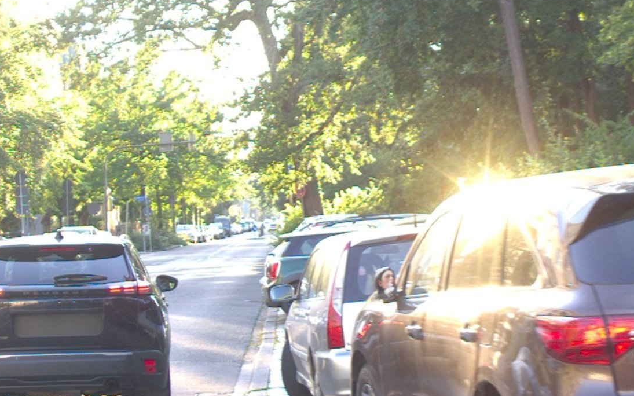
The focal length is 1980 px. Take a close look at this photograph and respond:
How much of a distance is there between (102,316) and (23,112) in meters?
60.5

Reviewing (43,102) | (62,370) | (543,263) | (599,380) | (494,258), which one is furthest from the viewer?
(43,102)

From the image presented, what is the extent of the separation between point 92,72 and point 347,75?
9971 mm

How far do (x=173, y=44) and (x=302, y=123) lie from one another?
5.94 metres

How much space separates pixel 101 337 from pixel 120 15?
63739 millimetres

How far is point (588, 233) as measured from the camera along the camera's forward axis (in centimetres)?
809

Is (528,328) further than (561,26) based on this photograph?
No

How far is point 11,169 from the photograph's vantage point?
73.5 m

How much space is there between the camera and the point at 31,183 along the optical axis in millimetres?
77929

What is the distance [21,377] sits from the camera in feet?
48.2

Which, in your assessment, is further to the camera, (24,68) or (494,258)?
(24,68)

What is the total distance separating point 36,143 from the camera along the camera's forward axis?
252ft

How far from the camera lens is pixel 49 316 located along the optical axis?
14.9 metres

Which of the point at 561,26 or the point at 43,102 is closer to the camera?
the point at 561,26

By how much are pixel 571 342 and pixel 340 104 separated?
218ft

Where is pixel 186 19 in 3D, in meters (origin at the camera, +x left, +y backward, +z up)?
(5.12, -77.51, 6.91)

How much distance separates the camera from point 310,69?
74.3 m

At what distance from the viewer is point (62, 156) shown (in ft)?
243

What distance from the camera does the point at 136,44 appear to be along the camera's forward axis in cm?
7651

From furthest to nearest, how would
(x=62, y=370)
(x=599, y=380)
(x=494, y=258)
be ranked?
1. (x=62, y=370)
2. (x=494, y=258)
3. (x=599, y=380)

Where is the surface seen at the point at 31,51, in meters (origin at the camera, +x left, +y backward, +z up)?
(11.32, -78.43, 5.75)

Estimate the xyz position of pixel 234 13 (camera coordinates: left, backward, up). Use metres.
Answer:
(3.20, -77.48, 7.14)

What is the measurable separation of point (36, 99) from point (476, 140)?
25440 mm
